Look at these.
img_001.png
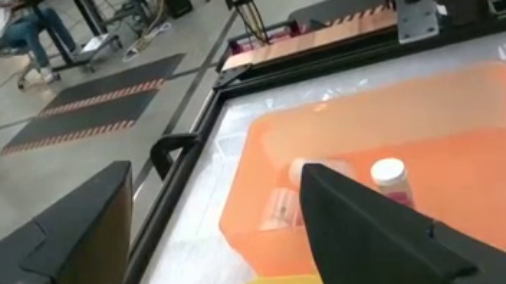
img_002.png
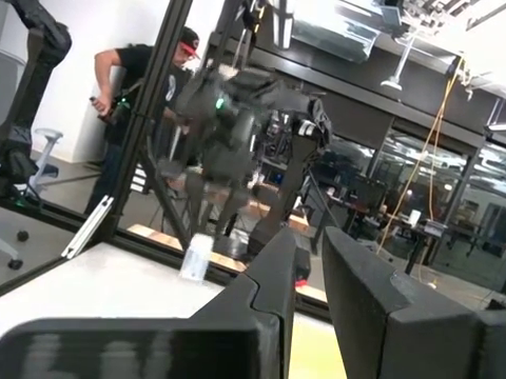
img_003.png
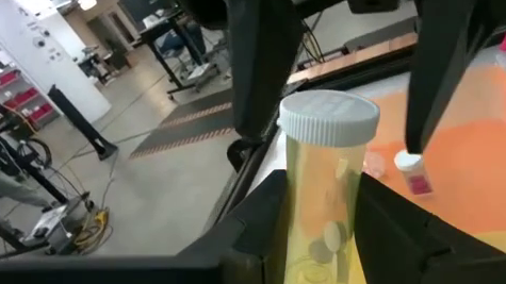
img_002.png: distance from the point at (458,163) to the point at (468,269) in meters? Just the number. 1.382
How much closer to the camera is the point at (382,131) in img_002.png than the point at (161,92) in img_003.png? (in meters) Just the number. 0.704
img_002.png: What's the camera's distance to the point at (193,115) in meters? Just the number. 0.488
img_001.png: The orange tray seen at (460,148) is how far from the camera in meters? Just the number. 0.480
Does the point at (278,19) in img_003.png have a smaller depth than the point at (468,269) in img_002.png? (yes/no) yes
